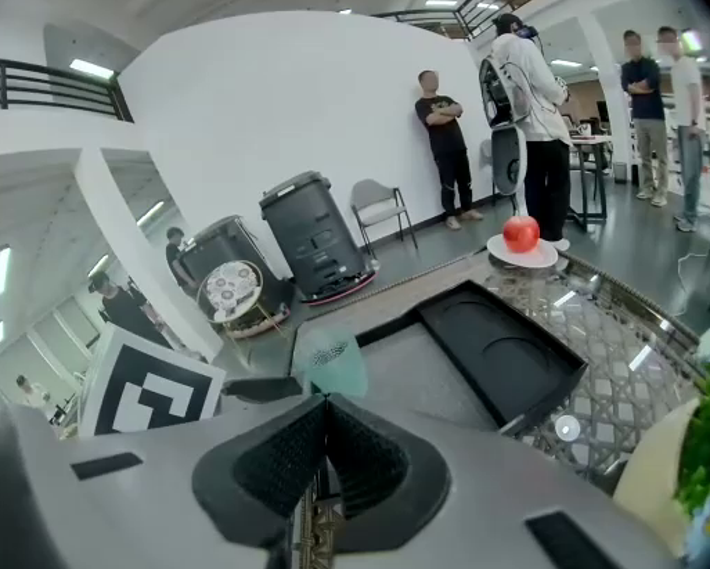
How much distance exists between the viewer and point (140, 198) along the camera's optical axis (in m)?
2.591

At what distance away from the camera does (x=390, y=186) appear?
222.4 centimetres

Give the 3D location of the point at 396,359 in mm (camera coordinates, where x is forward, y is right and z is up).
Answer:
(302, 64, -111)

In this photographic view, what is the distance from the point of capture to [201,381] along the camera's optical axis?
0.087 m

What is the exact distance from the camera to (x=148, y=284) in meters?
1.272

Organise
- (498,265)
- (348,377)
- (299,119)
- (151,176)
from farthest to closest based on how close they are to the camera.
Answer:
(151,176) > (299,119) > (498,265) > (348,377)

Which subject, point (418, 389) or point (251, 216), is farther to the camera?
point (251, 216)

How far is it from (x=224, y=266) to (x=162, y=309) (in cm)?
76.2

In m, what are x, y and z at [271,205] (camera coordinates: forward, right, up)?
(1.445, -0.613, 0.604)

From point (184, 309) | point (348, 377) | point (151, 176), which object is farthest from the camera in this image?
point (151, 176)

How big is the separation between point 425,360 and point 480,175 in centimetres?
291.8

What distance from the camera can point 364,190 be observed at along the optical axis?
2.148 m

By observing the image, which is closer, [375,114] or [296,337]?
[296,337]

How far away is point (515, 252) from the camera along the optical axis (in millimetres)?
402

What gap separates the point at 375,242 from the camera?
7.995ft

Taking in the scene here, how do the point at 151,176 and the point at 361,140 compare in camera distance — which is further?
the point at 151,176

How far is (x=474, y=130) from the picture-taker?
2103 mm

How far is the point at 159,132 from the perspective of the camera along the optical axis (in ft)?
4.859

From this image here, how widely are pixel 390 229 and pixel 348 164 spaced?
86.4cm

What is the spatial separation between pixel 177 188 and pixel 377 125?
92.36 inches

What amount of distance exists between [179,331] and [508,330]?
2.227m

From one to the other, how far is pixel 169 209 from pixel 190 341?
304.3cm

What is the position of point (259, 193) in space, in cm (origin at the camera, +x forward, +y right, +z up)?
(202.0, -101.1, 100.8)
